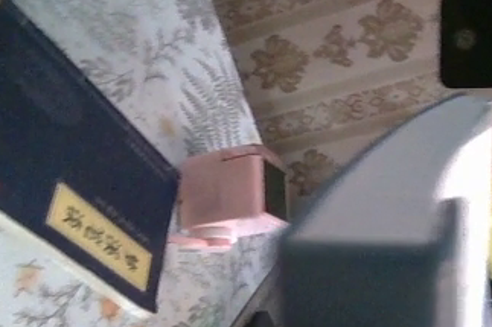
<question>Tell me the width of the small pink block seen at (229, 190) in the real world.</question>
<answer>0.089 meters</answer>
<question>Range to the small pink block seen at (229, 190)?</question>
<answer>0.463 meters</answer>
